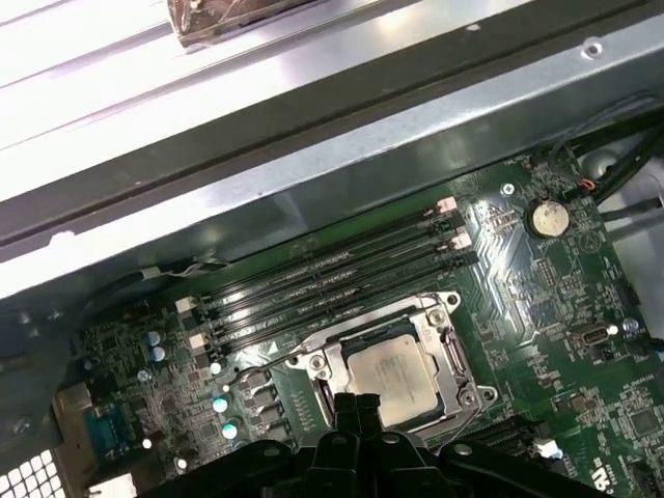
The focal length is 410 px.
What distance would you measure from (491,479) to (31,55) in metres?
0.338

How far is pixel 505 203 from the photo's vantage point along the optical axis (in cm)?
23.1

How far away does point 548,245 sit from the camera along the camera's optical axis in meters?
0.230

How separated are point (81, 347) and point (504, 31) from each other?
248mm

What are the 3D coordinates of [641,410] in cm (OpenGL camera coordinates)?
(17.2, -8.6, -22.4)

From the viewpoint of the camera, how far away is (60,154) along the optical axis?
10.27 inches

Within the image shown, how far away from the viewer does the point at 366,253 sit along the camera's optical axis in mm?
228

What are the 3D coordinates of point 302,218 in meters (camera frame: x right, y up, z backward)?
(-0.012, 0.016, -0.189)

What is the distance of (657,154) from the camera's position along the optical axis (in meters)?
0.247

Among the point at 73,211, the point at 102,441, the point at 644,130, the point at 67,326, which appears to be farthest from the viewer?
the point at 644,130

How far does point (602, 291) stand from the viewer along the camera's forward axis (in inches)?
8.97

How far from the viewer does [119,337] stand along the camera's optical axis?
232 millimetres

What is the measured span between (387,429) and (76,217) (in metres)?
0.188

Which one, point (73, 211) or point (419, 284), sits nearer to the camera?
point (73, 211)

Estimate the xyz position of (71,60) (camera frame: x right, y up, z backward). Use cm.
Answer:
(-16.7, 12.5, -26.4)

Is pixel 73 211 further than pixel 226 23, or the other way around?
pixel 226 23

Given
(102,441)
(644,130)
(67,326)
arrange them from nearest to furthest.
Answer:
(67,326)
(102,441)
(644,130)

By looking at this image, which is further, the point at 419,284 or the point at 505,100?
the point at 419,284

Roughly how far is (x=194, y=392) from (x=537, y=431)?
0.183m

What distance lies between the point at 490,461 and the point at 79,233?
0.359ft

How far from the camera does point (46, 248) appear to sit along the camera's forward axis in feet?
0.275

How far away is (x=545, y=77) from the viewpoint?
8.4 cm

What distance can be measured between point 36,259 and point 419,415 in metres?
0.195
